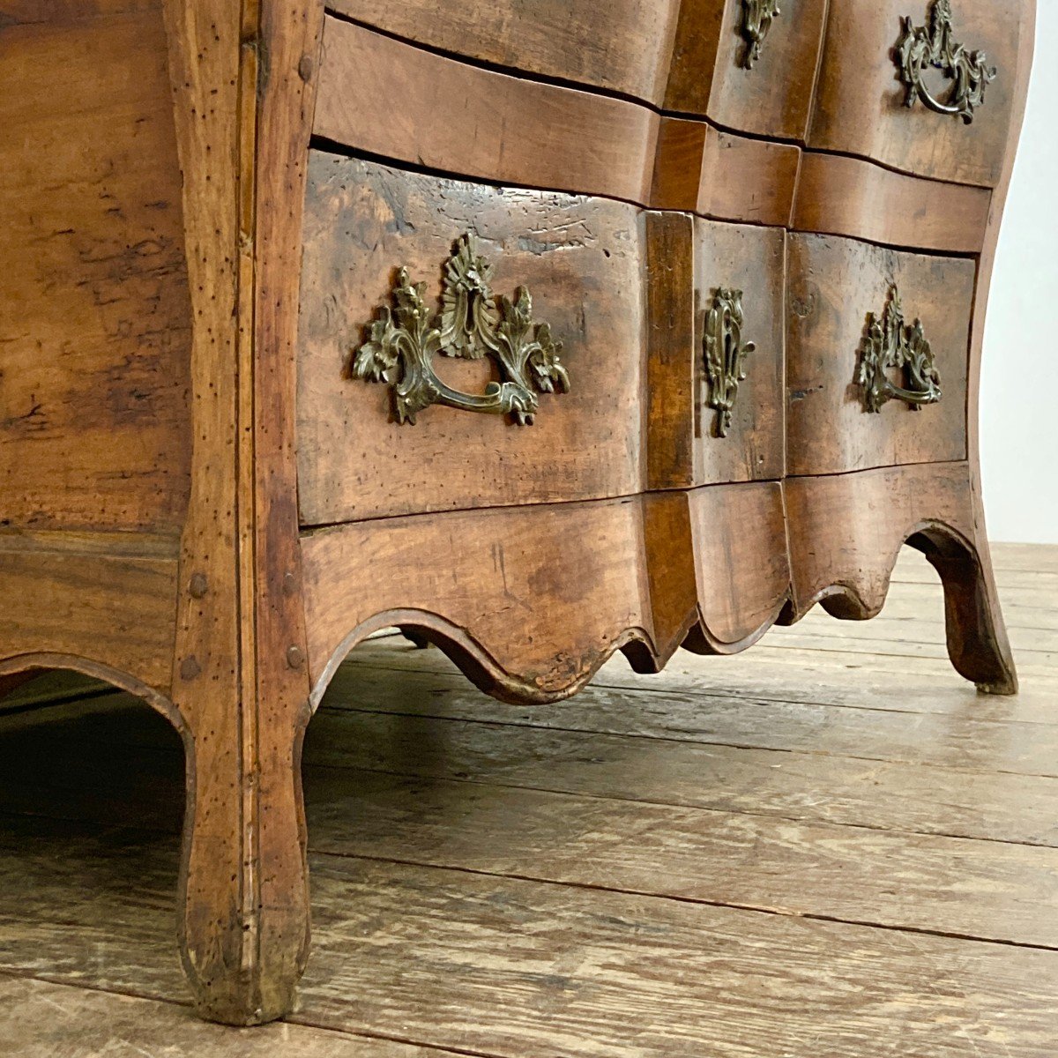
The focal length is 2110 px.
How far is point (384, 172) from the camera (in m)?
1.663
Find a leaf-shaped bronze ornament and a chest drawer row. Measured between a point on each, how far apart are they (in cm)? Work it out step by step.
Leaf-shaped bronze ornament: pixel (460, 339), depth ≈ 174.2 cm
Chest drawer row: pixel (599, 347), depth ≈ 191.3 cm
Offset across the image ≈ 12.0 cm
Depth offset = 191.3 − 174.2 = 17.1 cm
Straight-line distance = √(offset across the image² + depth offset²) = √(12.0² + 17.1²) = 20.9 cm
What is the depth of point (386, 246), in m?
1.670
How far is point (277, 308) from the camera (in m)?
1.556
